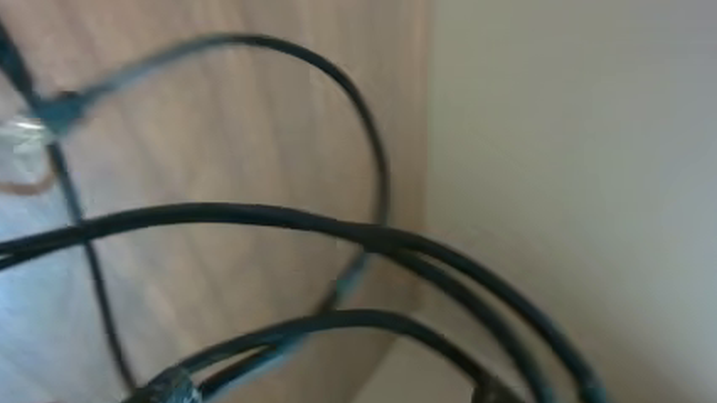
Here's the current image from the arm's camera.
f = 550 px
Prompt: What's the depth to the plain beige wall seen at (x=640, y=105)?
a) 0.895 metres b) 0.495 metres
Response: b) 0.495 metres

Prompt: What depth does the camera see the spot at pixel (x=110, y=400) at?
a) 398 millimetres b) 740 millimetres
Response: a) 398 millimetres

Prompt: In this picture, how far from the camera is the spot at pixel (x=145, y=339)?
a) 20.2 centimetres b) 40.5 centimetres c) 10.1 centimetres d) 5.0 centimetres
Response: b) 40.5 centimetres

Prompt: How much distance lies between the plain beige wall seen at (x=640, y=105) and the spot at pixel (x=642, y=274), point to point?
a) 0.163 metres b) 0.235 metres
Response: b) 0.235 metres

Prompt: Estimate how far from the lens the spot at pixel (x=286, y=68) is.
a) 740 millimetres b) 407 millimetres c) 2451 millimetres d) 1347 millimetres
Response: b) 407 millimetres

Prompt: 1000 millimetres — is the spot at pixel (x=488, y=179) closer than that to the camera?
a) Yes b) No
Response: a) Yes

